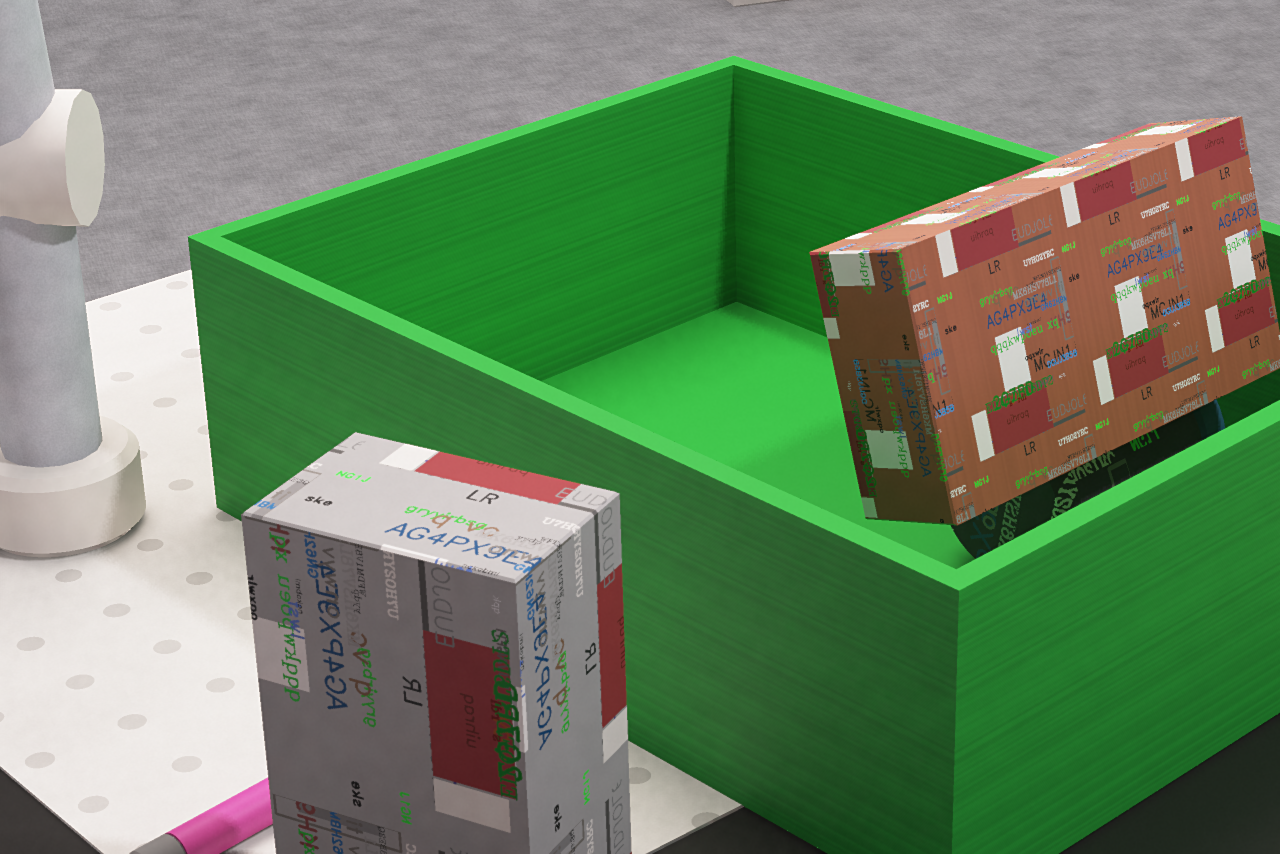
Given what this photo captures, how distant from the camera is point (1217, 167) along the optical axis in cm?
101.1

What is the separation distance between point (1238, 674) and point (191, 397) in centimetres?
50.5

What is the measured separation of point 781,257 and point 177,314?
0.29m

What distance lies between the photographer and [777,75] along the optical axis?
4.059ft

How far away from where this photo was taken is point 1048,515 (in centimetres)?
102.0

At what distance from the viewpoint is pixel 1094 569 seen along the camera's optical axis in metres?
0.86

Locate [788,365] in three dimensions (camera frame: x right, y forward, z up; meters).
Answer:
(0.067, 1.238, 0.028)

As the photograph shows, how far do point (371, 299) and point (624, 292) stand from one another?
0.481 ft

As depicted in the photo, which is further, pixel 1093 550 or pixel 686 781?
pixel 686 781

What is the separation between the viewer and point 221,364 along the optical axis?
3.595ft

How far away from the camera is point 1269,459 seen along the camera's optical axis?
915mm

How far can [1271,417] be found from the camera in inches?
35.99

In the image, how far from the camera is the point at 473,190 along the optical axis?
1167 mm

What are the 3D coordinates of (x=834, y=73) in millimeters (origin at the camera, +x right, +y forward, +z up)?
(299, 4244, 543)

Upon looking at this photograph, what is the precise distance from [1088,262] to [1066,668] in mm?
166

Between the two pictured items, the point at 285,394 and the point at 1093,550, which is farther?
the point at 285,394

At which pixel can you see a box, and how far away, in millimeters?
[1047, 318], 953 millimeters

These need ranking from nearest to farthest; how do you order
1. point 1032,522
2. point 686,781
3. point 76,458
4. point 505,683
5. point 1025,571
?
point 505,683 → point 1025,571 → point 686,781 → point 1032,522 → point 76,458
